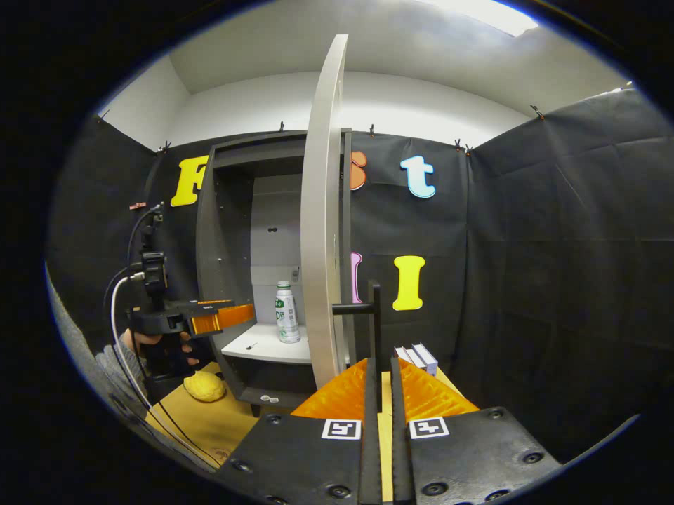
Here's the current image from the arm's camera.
Along the camera's viewing axis, point 420,148 is 102cm out.
The scene depth at point 359,158 is 100cm.
The z-distance from the camera to point 481,318 is 84cm.
Point 420,186 appears at a camera distance of 100cm.
The z-distance from the camera to point 232,166 is 55cm.
Relative to the camera, point 393,330 sits at a depth of 97cm.
